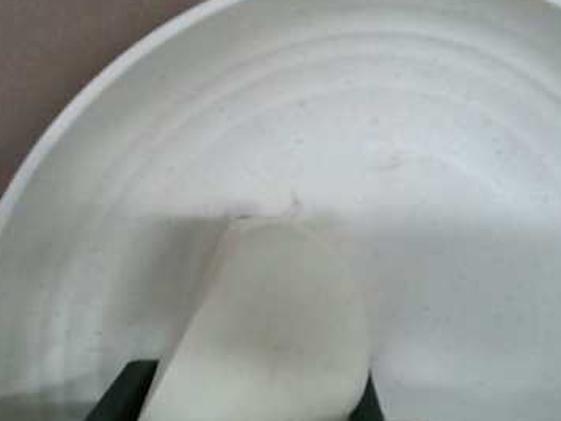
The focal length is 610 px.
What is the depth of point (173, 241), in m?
0.15
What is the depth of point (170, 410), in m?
0.12
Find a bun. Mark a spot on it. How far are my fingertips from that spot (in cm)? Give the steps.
Where the fingertips would meet: at (244, 416), depth ≈ 16.4 cm
Bun: at (260, 374), depth ≈ 12.4 cm
Forward = object depth − fingertip depth = 12.4 − 16.4 = -4.0 cm
Right of the fingertips ≈ 0.6 cm
Down from the fingertips ≈ -2.4 cm
Straight-line distance = √(forward² + right² + down²) = √((-4.0)² + 0.6² + (-2.4)²) = 4.7 cm
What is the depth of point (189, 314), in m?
0.13
